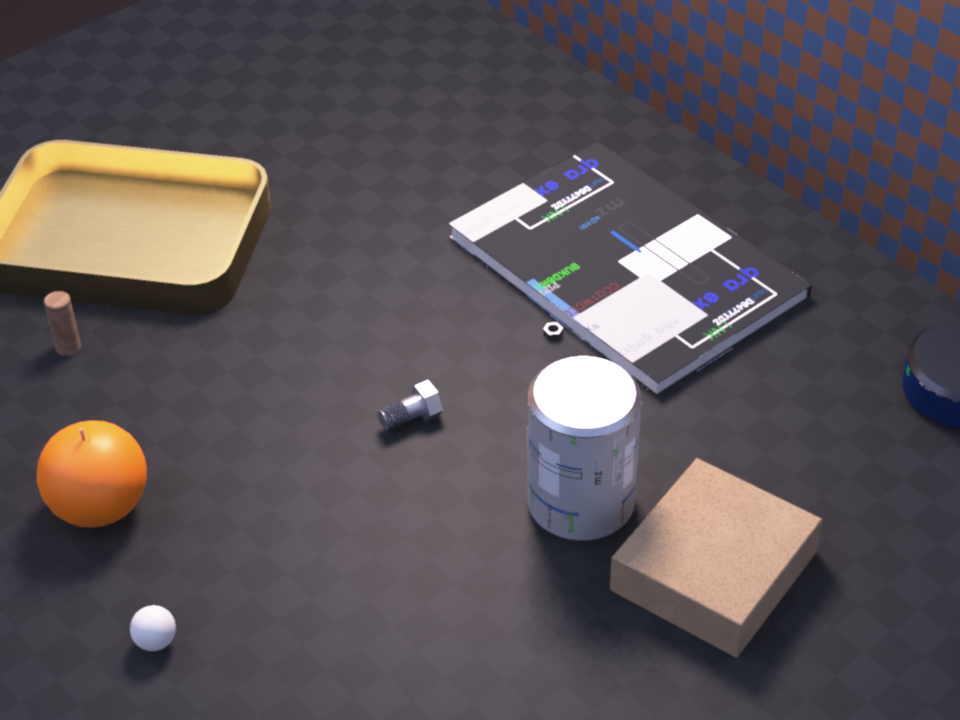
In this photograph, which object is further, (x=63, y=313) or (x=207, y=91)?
(x=207, y=91)

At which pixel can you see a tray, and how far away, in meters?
[130, 226], 1.456 meters

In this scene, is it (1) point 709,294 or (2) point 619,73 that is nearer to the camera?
(1) point 709,294

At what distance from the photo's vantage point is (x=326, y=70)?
1.617m

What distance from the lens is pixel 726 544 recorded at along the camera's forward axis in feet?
3.812

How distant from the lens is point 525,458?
4.157 feet

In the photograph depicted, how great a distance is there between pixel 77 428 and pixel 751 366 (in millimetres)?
493

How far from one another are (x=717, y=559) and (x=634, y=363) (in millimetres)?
209

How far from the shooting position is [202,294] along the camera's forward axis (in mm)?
1368

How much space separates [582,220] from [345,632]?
1.425ft

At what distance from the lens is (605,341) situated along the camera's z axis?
1331mm

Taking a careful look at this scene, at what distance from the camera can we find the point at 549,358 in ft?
4.398

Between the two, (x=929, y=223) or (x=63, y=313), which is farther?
(x=929, y=223)

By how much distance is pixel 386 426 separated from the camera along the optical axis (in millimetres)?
1276

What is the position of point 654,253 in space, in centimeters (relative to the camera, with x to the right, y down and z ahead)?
(13.7, -8.4, 140.3)

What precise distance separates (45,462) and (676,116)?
0.854 metres

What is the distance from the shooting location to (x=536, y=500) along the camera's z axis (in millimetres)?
1203

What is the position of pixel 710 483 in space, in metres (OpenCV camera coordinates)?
(0.155, 0.083, 1.200)

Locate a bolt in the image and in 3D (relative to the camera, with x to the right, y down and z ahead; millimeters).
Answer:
[413,406], at (-48, 33, 1280)
